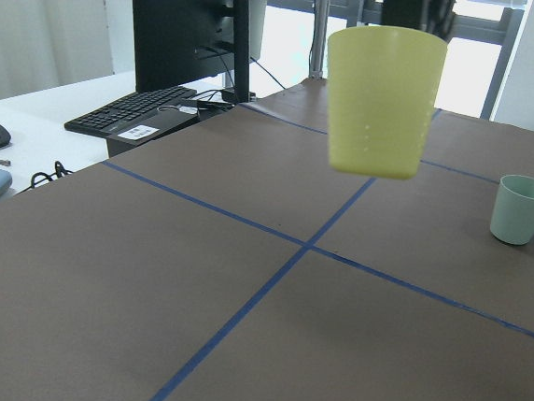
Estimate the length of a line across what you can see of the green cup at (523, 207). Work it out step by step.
Actual size ~ 10.1 cm
Endpoints: (515, 244), (531, 177)
Size in the image = sqrt((531 - 515)**2 + (244 - 177)**2) = 69 px
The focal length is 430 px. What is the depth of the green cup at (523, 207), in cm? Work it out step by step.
Distance from the camera = focal length * actual size / size in the image = 430 * 10.1 / 69 = 62.9 cm
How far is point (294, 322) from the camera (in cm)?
46.6
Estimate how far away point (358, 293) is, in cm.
51.8
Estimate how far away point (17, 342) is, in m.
0.408
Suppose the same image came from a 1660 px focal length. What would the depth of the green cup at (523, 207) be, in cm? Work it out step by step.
Distance from the camera = focal length * actual size / size in the image = 1660 * 10.1 / 69 = 243.0 cm
